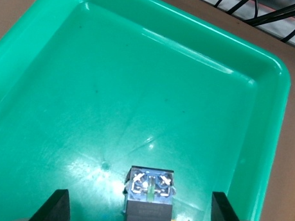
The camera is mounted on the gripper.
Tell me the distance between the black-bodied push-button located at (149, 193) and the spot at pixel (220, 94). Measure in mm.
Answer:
About 126 millimeters apart.
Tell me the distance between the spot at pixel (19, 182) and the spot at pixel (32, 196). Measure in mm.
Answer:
About 15 millimeters apart.
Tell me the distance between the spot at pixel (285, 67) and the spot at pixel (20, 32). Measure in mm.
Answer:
About 253 millimeters apart.
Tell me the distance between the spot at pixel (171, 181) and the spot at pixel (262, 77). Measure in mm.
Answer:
About 150 millimeters apart.
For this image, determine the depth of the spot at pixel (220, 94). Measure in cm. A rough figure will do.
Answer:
Maybe 25 centimeters.
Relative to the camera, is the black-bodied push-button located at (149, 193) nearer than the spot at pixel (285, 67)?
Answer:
yes
